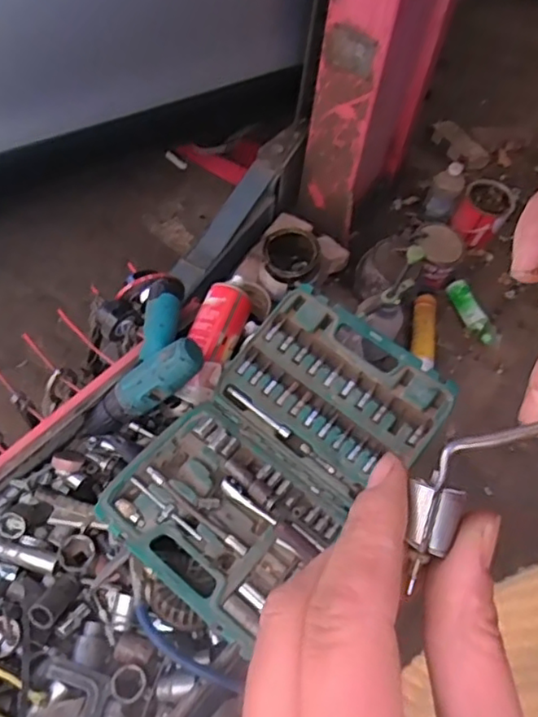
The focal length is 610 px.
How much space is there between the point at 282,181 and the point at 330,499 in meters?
1.190

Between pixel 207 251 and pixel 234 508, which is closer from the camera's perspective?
pixel 234 508

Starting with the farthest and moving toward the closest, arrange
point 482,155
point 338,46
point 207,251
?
1. point 482,155
2. point 207,251
3. point 338,46

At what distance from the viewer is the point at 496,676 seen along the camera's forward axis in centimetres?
14.5

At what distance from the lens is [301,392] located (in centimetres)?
75.7

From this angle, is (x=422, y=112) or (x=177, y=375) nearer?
(x=177, y=375)

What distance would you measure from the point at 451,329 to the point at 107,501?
4.341ft

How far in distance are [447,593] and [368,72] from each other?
55.77 inches

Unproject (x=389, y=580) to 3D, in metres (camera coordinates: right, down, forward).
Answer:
(0.028, 0.051, 0.141)

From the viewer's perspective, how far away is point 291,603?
0.148 meters

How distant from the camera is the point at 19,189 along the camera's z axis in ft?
5.421

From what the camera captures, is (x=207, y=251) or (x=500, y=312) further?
(x=500, y=312)

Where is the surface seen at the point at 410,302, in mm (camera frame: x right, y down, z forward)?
(391, -154, 1705)

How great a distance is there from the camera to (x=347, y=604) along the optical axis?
0.136 m

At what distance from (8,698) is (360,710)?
0.644 m

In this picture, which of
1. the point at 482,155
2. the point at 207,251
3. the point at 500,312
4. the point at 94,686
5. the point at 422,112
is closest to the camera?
the point at 94,686

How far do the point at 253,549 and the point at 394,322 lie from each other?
3.158ft

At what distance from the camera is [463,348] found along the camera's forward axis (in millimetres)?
1764

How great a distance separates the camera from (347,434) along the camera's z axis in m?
0.737

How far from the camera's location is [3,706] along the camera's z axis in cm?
62.0

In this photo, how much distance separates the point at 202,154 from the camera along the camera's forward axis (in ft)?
6.280

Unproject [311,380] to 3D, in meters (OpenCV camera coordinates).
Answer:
(0.052, 0.028, 0.759)

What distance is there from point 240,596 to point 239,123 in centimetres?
151.8
